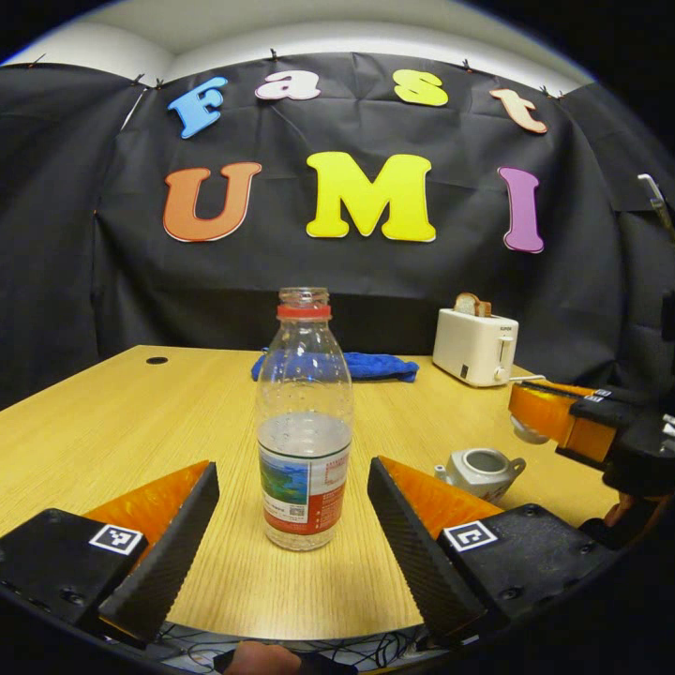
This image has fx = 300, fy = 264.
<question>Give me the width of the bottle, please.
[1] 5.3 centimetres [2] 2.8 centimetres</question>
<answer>[1] 5.3 centimetres</answer>
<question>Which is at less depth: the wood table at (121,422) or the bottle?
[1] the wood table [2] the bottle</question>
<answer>[2] the bottle</answer>
